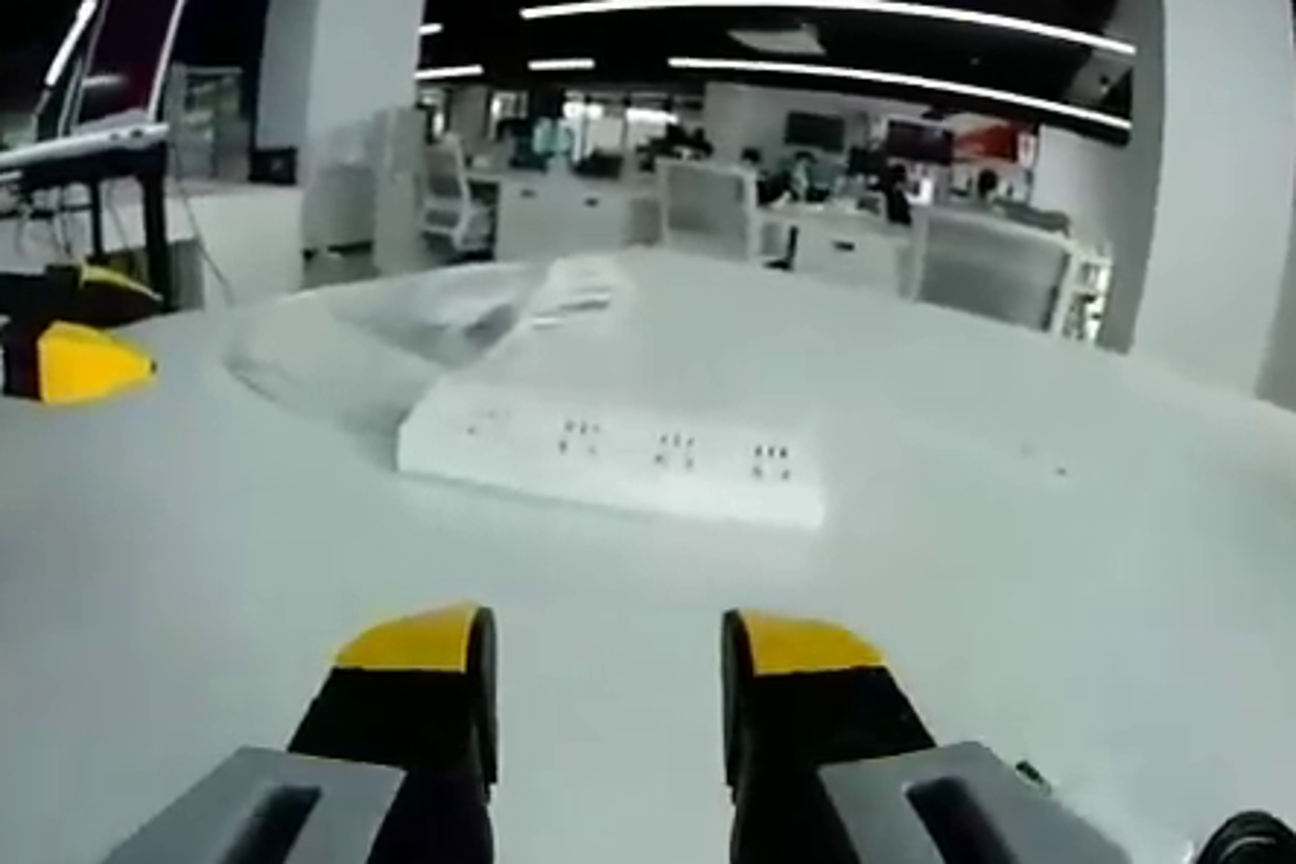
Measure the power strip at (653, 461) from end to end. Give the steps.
Physical size ≈ 20.3 cm
Edge pixels: (407, 421), (822, 489)
Apparent size = √((822 - 407)² + (489 - 421)²) = 421 px
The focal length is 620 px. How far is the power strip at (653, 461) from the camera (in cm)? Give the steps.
Distance from the camera = focal length · physical size / apparent size = 620 · 20.3 / 421 = 29.9 cm
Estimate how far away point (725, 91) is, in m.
4.822
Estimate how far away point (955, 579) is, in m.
0.233
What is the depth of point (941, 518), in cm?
28.3
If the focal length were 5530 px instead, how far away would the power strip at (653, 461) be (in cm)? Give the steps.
Distance from the camera = focal length · physical size / apparent size = 5530 · 20.3 / 421 = 266.6 cm
